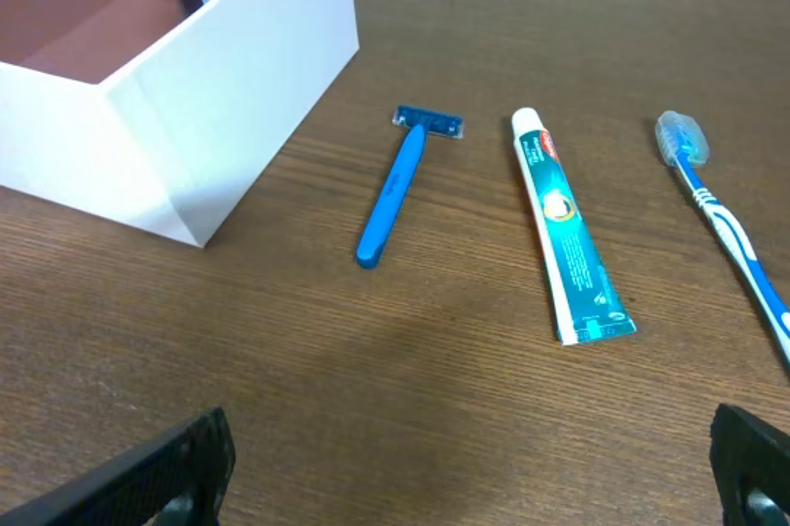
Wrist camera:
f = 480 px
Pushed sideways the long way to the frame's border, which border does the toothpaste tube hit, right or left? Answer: Left.
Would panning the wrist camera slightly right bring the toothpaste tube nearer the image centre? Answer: Yes.
